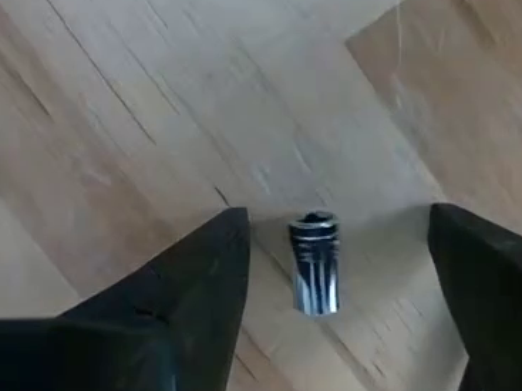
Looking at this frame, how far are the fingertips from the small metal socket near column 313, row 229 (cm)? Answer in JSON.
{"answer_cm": 1.0}
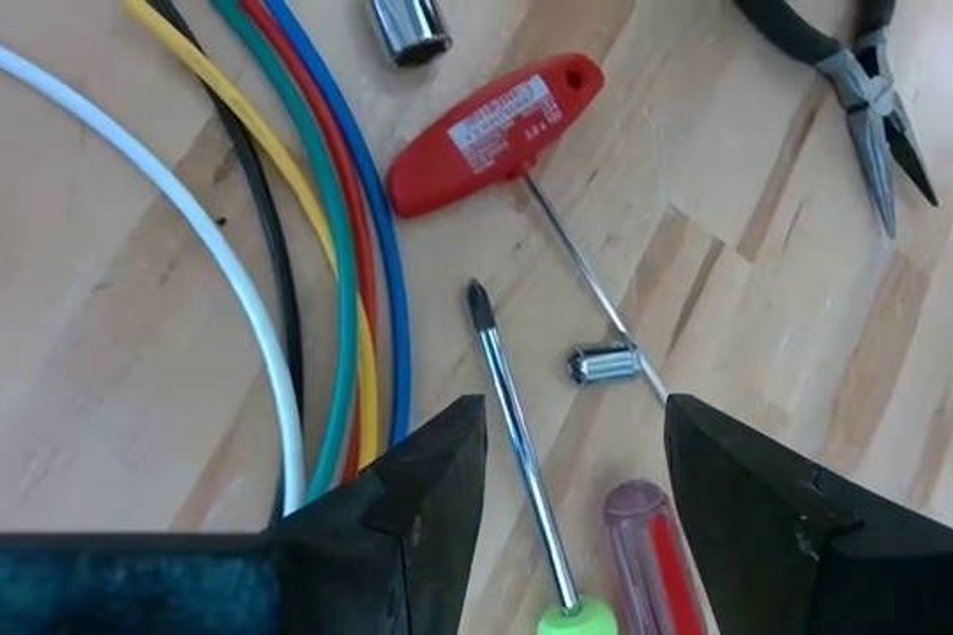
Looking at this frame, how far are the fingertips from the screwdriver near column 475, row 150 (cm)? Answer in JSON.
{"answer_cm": 8.8}
